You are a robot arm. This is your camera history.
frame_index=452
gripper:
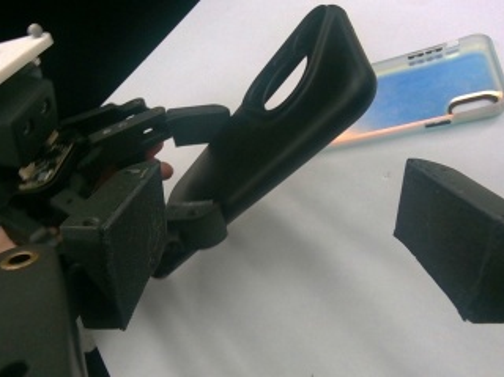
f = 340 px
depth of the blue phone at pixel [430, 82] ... 0.254 metres
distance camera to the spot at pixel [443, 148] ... 0.226 metres
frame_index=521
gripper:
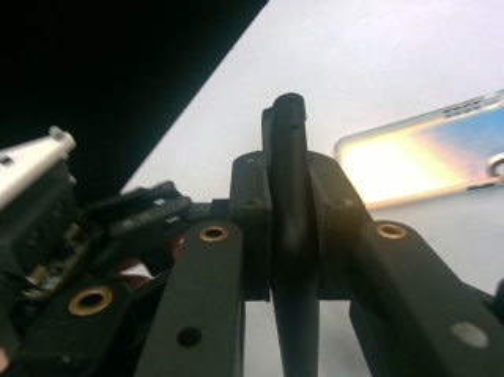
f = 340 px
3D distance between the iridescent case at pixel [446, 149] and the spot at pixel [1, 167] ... 0.278 metres
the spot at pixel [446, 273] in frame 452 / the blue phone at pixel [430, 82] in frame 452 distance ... 0.219 metres
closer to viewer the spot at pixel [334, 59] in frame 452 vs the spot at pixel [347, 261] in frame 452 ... the spot at pixel [334, 59] in frame 452
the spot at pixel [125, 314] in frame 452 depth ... 0.075 metres
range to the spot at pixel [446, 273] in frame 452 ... 0.081 metres
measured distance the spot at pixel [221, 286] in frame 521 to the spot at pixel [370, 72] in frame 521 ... 0.332 metres
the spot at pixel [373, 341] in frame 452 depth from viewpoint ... 0.192 metres
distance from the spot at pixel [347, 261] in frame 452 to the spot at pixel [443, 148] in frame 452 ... 0.100 metres
